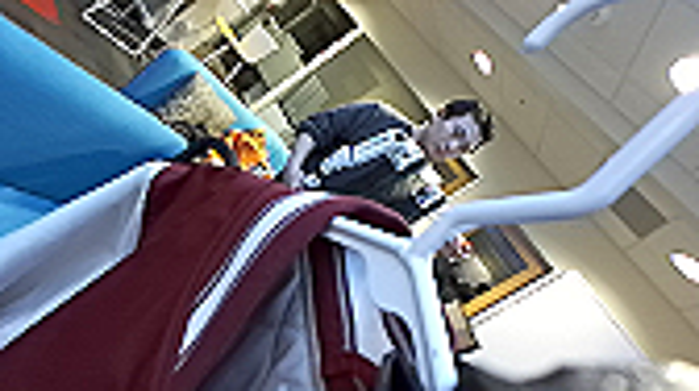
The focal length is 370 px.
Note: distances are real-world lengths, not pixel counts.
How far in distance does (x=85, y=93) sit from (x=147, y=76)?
2.878ft

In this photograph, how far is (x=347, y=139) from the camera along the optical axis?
1291 mm

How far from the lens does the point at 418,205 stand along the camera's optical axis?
4.128ft

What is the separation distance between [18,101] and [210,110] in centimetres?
99.3

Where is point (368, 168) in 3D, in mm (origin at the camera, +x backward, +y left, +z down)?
(-1222, -77, -122)

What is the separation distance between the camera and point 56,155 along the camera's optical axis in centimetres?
93.1

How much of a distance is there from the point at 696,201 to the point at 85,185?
10.588ft

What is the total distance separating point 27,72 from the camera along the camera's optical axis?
2.537 feet

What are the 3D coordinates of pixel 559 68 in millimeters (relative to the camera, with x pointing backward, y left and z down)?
(-2651, -1535, -981)

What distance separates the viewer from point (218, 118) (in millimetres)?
1821

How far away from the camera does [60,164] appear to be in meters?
0.95

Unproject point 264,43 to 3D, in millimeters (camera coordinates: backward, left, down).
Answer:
(-3487, 753, -1520)

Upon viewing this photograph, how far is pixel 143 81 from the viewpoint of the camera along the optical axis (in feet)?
5.41

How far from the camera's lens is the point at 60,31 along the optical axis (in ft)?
7.91

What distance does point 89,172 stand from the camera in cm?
101.0

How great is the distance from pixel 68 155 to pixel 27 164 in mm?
87
